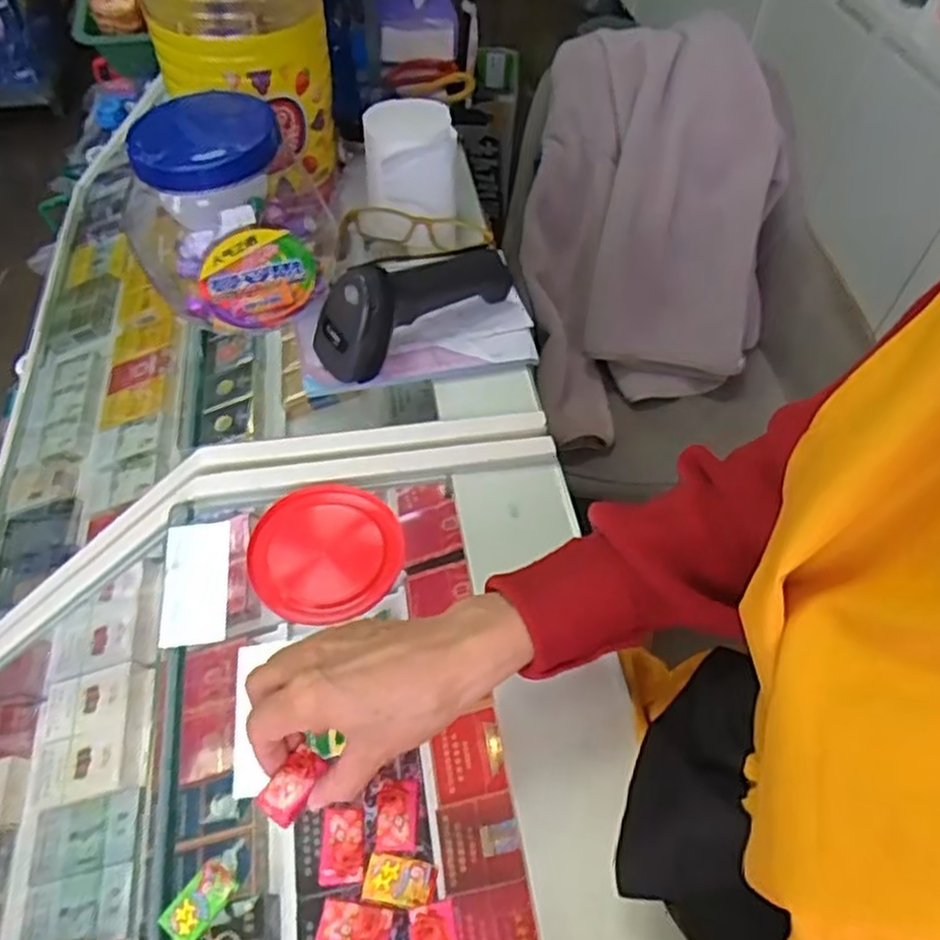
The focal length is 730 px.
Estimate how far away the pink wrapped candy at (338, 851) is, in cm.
38.9
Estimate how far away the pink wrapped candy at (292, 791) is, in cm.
39.2
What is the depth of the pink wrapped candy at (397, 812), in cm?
39.4
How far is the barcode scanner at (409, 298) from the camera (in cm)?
59.8
